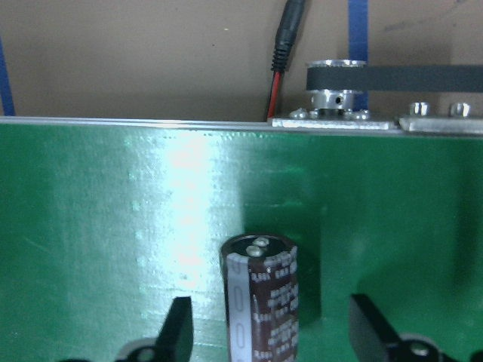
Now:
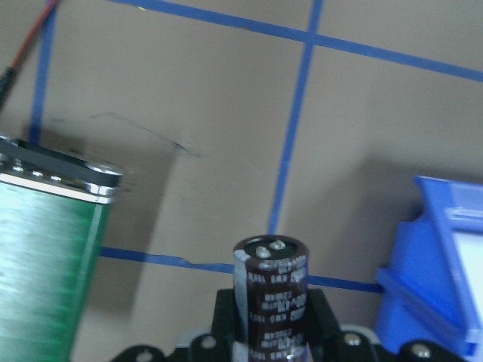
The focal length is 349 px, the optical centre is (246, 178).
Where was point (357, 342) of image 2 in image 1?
on the gripper
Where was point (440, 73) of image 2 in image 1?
out of view
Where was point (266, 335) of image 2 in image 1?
moved
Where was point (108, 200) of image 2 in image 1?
out of view
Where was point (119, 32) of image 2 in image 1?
out of view
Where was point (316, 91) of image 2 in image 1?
out of view
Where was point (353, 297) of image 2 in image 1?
out of view
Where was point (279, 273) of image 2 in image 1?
moved
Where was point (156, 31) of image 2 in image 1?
out of view
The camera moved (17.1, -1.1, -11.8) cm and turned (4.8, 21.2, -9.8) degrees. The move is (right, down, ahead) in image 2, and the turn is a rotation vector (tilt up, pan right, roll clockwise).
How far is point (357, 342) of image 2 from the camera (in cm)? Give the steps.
Match in image 1: it moves with the camera, so can't triangulate
Depth ≈ 11.0 cm
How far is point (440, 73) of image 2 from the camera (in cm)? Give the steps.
Match in image 1: out of view, so can't triangulate
Depth ≈ 35.3 cm
